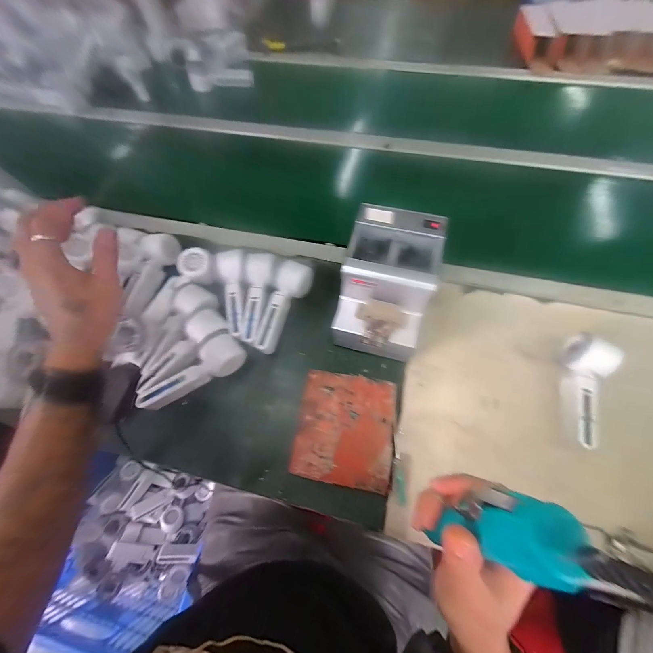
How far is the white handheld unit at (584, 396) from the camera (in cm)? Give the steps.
Edges: (602, 338), (571, 440)
Physical size ~ 15.1 cm
Size in the image = sqrt((602 - 571)**2 + (440 - 338)**2) = 107 px
Focal length ~ 280 px
Distance = focal length * physical size / size in the image = 280 * 15.1 / 107 = 39.5 cm
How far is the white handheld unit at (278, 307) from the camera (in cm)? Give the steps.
Edges: (299, 261), (269, 354)
Physical size ~ 16.8 cm
Size in the image = sqrt((299 - 269)**2 + (354 - 261)**2) = 98 px
Distance = focal length * physical size / size in the image = 280 * 16.8 / 98 = 48.0 cm
